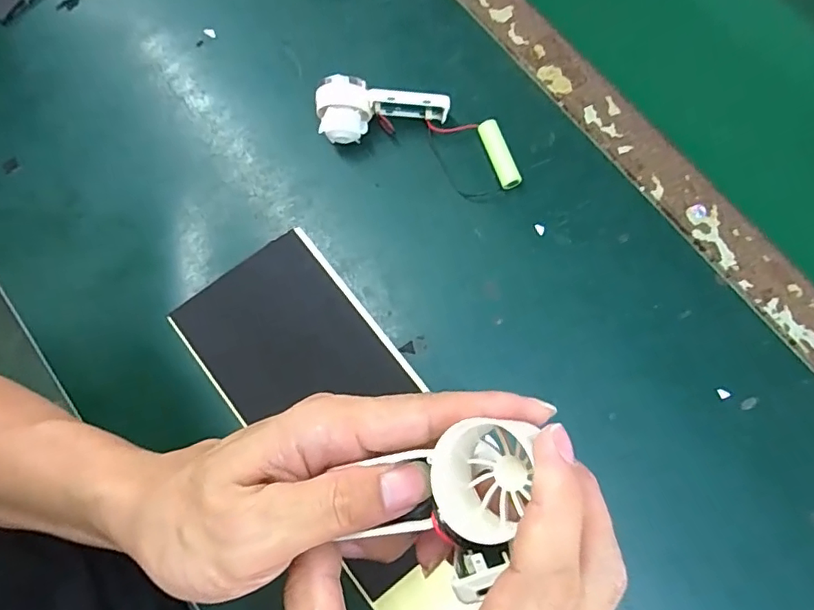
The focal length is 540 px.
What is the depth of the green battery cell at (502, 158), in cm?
38.7
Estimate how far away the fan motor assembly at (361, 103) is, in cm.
38.6
